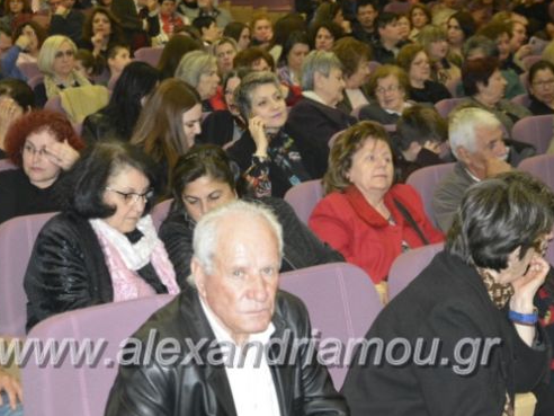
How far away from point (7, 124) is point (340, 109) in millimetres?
2022

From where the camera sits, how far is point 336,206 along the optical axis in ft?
12.6

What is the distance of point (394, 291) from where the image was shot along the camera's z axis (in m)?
2.97

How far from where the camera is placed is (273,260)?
224 centimetres

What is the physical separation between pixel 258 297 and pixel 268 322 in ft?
0.22

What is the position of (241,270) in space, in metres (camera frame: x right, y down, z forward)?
(-0.07, 0.12, 2.21)

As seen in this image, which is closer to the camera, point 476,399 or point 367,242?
point 476,399

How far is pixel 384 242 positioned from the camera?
152 inches

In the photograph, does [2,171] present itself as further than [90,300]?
Yes

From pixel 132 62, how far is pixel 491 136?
1.80 m

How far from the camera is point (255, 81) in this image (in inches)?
192

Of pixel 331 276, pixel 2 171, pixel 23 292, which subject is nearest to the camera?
pixel 331 276

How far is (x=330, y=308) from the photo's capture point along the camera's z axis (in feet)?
9.17

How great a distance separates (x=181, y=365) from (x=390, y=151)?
1910mm

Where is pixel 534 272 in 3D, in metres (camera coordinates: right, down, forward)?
(0.61, 0.15, 2.68)

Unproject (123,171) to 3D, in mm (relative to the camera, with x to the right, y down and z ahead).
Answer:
(-429, -101, 3113)

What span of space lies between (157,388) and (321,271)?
0.78 metres

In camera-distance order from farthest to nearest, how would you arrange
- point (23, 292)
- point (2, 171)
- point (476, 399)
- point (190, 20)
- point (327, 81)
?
point (190, 20) → point (327, 81) → point (2, 171) → point (23, 292) → point (476, 399)

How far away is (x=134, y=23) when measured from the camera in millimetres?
10106

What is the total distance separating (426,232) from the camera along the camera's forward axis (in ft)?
13.2

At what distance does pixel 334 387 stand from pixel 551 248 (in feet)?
3.47

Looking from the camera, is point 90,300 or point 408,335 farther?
point 90,300

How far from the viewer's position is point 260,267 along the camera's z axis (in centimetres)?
222
